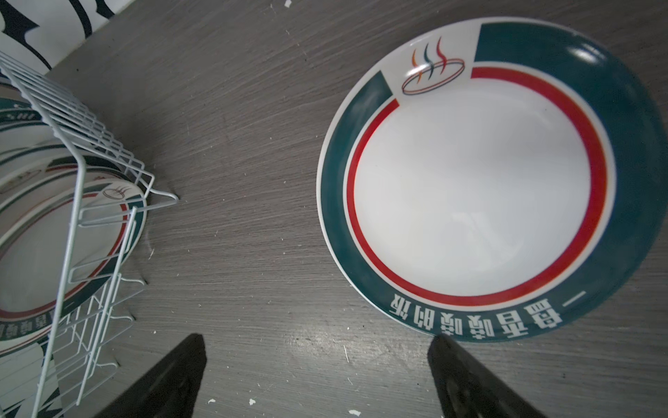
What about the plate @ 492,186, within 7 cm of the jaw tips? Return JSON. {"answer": false}
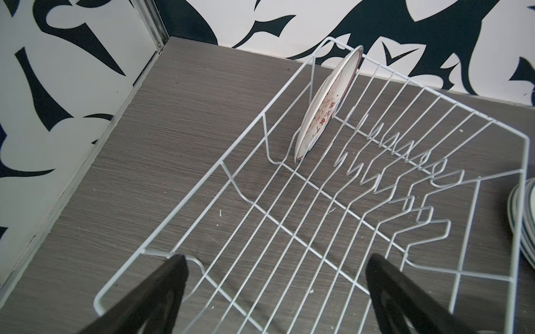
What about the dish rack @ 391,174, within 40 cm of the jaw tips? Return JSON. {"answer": true}
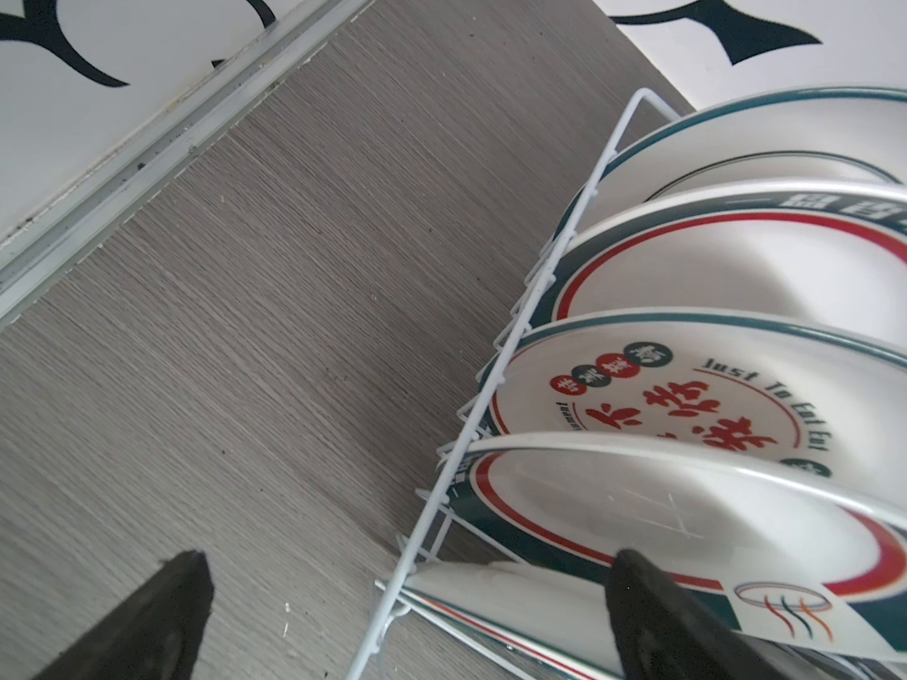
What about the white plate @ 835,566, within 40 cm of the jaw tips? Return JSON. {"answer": true}
